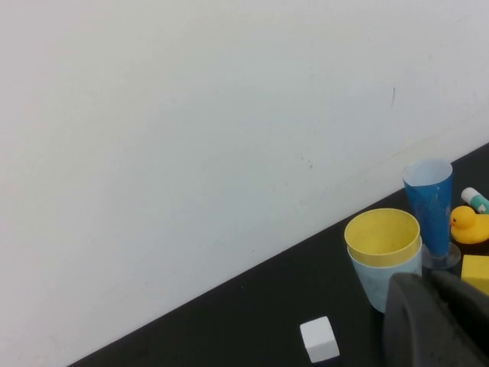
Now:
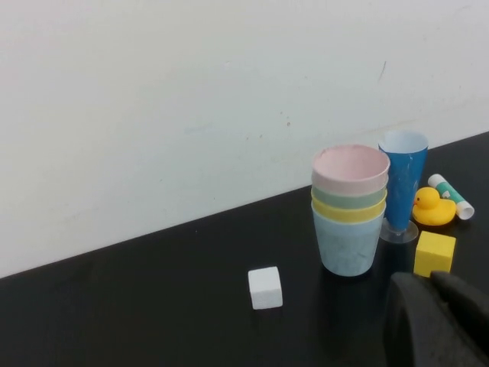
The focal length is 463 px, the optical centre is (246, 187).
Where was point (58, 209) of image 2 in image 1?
[108, 292]
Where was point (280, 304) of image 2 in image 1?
[337, 354]
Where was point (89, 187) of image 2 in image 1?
[134, 266]
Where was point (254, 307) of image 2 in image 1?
[312, 361]
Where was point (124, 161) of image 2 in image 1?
[162, 235]
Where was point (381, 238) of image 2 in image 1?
[425, 267]
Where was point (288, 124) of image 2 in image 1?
[310, 167]
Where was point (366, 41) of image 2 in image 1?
[370, 75]
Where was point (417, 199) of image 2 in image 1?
[453, 220]
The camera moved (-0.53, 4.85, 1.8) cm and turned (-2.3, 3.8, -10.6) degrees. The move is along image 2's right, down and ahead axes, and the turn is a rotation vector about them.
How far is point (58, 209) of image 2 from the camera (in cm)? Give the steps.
Same point in image 1: (108, 292)
Lens distortion: small
Corrected for the turn = (108, 292) rotated by (2.3, -3.8, 10.6) degrees = (59, 245)
Shift in y = 245 - 209 = 36 px
Pixels from centre = 245 - 187 = 58 px
Depth = (focal length * move down - pixels from centre * move ahead) / shift = (463 * 4.85 - 58 * 1.8) / 36 = (2245.55 - 104.4) / 36 = 2141.15 / 36 = 59.5 cm
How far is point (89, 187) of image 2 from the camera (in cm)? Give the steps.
Same point in image 1: (134, 266)
Lens distortion: small
Corrected for the turn = (134, 266) rotated by (2.3, -3.8, 10.6) degrees = (91, 223)
Shift in y = 223 - 187 = 36 px
Pixels from centre = 223 - 187 = 36 px
Depth = (focal length * move down - pixels from centre * move ahead) / shift = (463 * 4.85 - 36 * 1.8) / 36 = (2245.55 - 64.8) / 36 = 2180.75 / 36 = 60.6 cm
